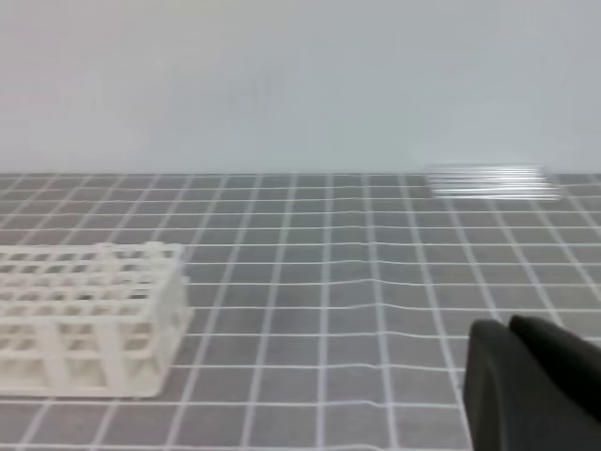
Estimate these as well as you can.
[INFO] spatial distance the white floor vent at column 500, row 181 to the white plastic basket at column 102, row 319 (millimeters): 521
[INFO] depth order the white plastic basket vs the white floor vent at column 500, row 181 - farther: white floor vent
